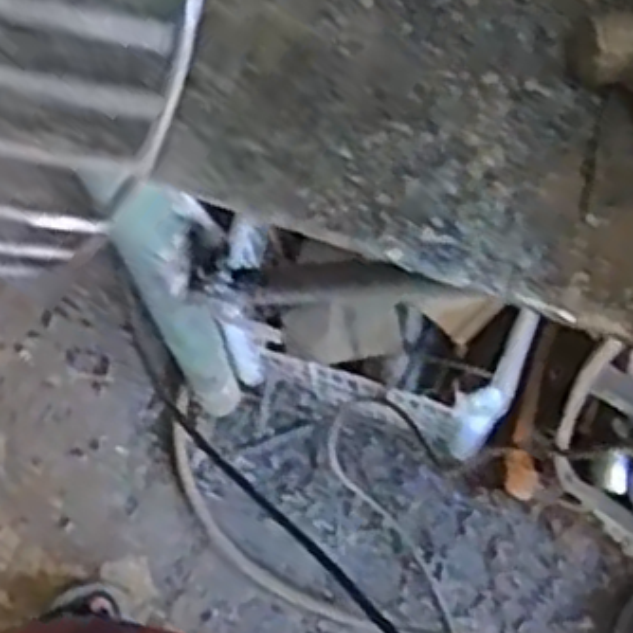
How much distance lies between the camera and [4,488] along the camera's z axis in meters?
1.37

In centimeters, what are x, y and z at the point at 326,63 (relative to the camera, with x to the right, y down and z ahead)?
(0.5, -11.0, 51.7)

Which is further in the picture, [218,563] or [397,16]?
[218,563]

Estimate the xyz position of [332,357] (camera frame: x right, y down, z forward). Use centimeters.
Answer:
(1.7, 4.2, 122.4)

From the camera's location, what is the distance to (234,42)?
51.7cm

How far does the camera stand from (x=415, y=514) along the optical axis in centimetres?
132.8

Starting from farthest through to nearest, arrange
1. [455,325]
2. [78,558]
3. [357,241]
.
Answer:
[78,558], [455,325], [357,241]

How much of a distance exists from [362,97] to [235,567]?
0.90 metres

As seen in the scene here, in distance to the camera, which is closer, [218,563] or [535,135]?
[535,135]

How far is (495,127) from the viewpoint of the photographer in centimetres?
50.8

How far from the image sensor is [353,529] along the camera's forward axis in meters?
1.33

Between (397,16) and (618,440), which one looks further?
(618,440)

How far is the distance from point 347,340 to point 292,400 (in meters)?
0.15

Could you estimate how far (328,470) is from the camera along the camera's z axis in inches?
52.99

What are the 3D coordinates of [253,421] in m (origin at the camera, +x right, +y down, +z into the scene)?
(-0.072, 0.120, 1.353)

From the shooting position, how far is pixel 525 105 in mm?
513

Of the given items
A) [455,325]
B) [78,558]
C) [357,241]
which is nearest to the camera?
[357,241]

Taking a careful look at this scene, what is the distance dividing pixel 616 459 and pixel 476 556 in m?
0.22

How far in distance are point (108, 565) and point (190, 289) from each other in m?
0.52

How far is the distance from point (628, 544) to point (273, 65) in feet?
3.00

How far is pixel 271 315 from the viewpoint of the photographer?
128.6cm

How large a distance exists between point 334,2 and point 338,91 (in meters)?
0.04

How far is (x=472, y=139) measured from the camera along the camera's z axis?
1.651 feet
